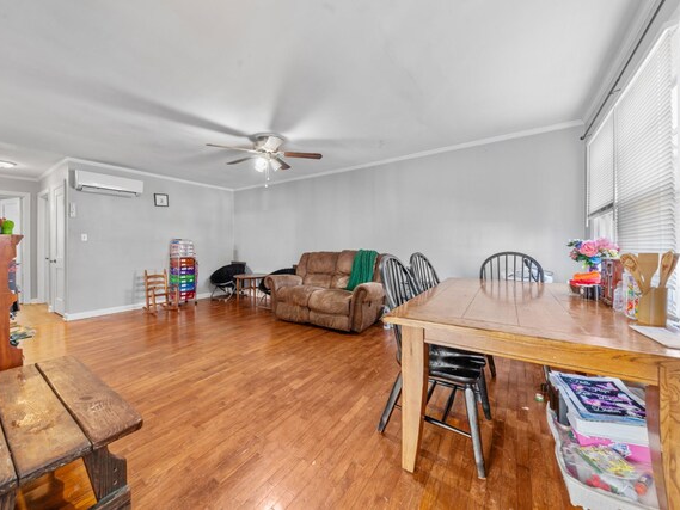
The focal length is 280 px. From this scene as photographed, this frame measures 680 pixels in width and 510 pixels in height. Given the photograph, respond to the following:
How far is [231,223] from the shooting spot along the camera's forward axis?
638 centimetres

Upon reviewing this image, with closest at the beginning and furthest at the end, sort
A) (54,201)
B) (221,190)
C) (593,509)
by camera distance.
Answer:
(593,509), (54,201), (221,190)

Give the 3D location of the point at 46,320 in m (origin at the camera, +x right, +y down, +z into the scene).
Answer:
(-4.34, 0.97, 3.97)

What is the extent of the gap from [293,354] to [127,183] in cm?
405

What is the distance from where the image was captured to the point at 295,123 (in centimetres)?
298

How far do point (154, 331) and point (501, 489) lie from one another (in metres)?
3.82

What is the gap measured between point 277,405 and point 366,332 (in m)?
1.85

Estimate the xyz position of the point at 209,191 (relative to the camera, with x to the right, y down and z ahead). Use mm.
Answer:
(-2816, -1358, 5903)

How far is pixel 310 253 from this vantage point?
4693 mm

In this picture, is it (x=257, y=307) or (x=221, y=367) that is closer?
(x=221, y=367)

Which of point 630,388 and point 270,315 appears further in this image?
point 270,315

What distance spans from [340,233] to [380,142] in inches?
69.7

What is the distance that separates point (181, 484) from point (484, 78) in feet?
10.7

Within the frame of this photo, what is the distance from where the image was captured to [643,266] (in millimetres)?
1135

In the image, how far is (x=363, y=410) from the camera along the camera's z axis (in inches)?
72.2

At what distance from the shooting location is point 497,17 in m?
1.65

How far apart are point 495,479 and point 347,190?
4.17 meters

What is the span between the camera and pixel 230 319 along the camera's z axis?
410 cm

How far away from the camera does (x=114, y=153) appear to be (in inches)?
152

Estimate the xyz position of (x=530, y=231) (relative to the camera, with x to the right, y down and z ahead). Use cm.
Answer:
(221, -28, 334)

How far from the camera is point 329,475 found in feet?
4.30

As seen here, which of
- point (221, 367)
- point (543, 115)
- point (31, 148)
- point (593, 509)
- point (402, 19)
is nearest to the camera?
point (593, 509)

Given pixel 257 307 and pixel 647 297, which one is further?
pixel 257 307
